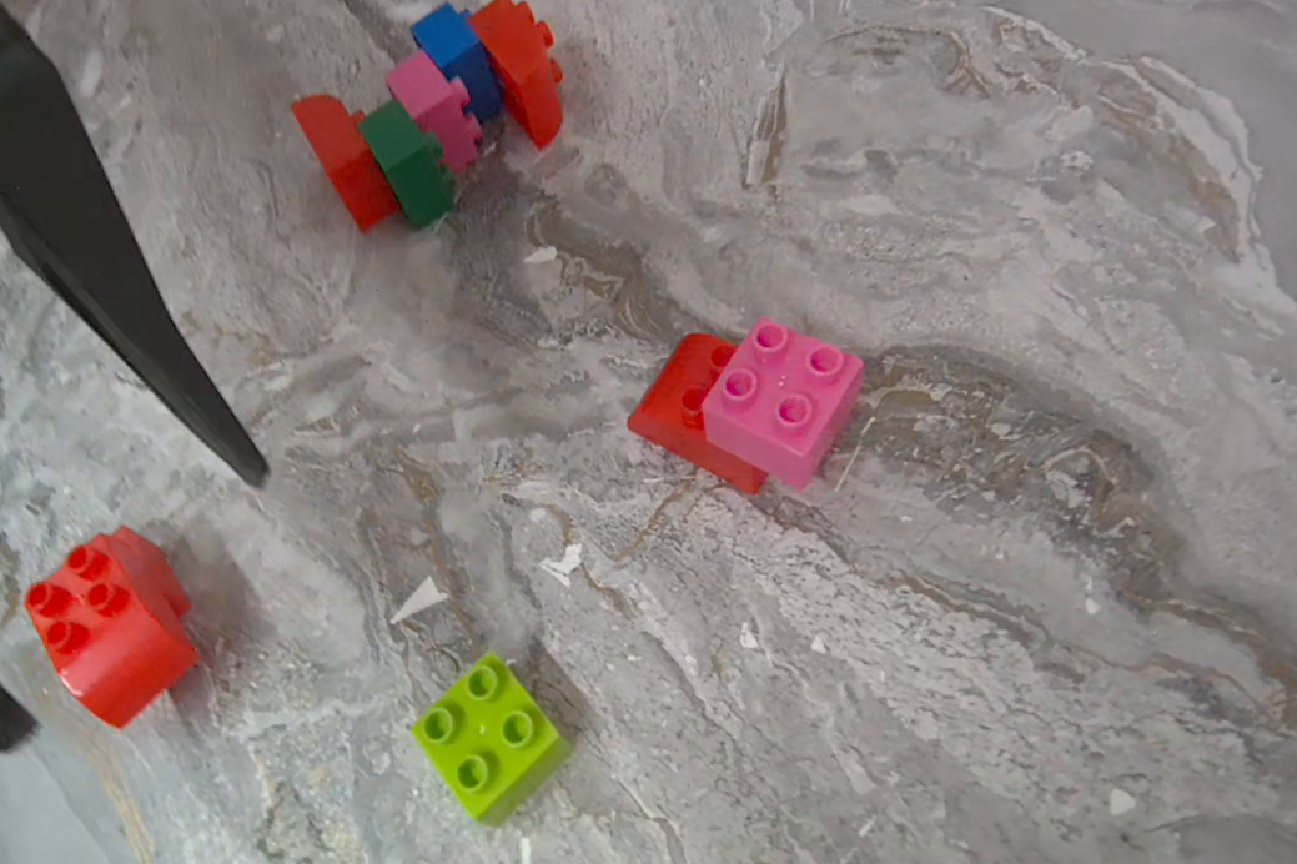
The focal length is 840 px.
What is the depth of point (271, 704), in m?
0.276
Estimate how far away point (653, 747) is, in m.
0.240
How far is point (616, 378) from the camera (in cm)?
29.1
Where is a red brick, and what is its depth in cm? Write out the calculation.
Position in the image: (110, 624)
Endpoints: (65, 562), (171, 688)
Size in the image = sqrt((171 - 65)^2 + (688 - 562)^2) = 165 px
Physical size: about 4.9 cm
Distance from the camera = focal length * physical size / size in the image = 840 * 4.9 / 165 = 24.9 cm
